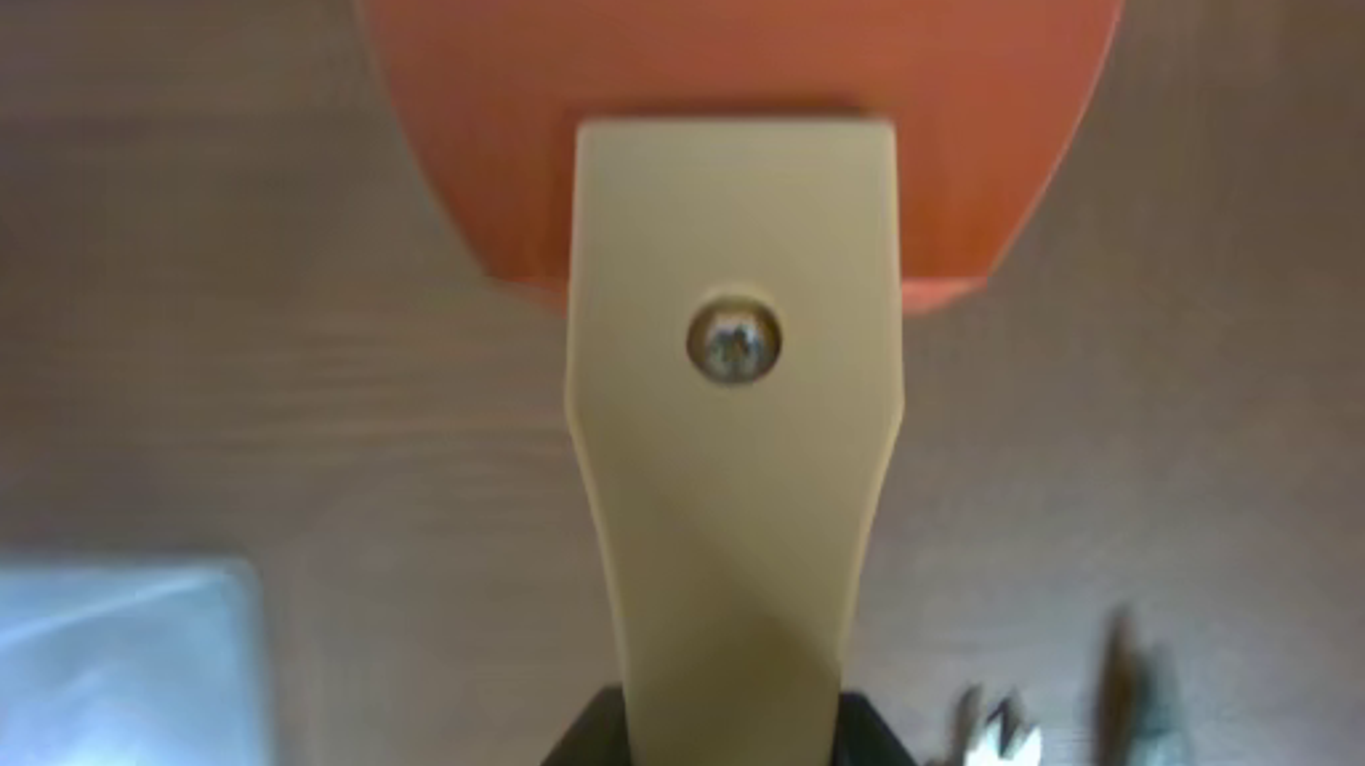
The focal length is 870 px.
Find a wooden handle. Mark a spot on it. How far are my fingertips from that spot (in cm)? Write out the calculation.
Where the fingertips would meet: at (722, 728), depth ≈ 9.5 cm
Wooden handle: at (741, 211), depth ≈ 8.0 cm
Ahead = object depth − fingertip depth = 8.0 − 9.5 = -1.5 cm
Right of the fingertips ≈ 0.2 cm
Down from the fingertips ≈ -5.3 cm
Straight-line distance = √(ahead² + right² + down²) = √((-1.5)² + 0.2² + (-5.3)²) = 5.5 cm
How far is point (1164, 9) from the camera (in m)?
0.242
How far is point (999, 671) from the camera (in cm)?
25.7
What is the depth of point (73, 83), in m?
0.252
